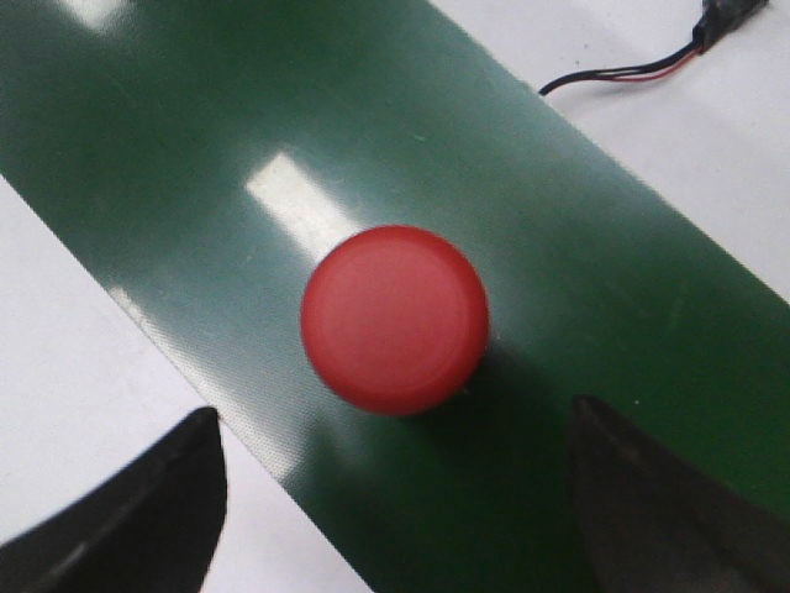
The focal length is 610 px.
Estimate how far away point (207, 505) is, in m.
0.106
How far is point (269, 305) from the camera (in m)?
0.202
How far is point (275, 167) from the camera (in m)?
0.212
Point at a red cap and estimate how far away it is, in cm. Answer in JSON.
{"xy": [396, 320], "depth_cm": 11.8}
